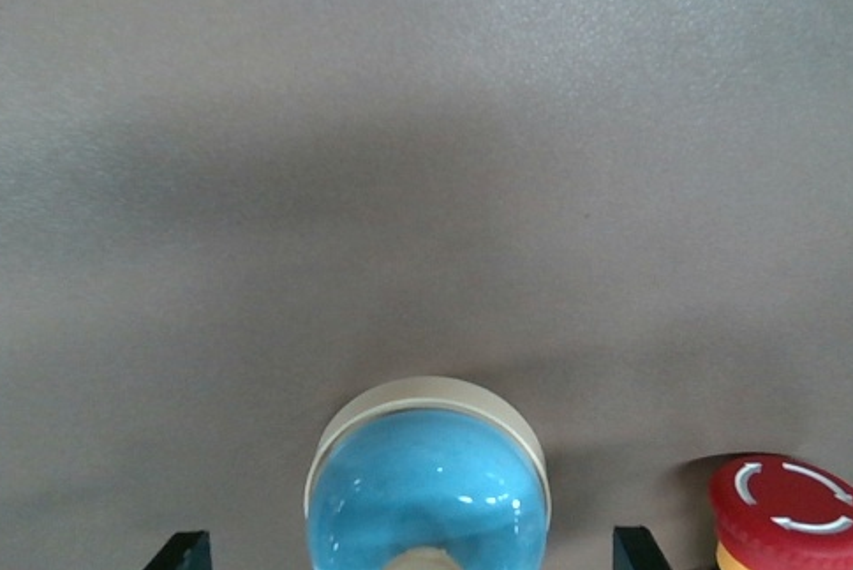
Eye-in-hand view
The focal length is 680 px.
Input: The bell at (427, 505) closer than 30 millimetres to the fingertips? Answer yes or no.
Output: yes
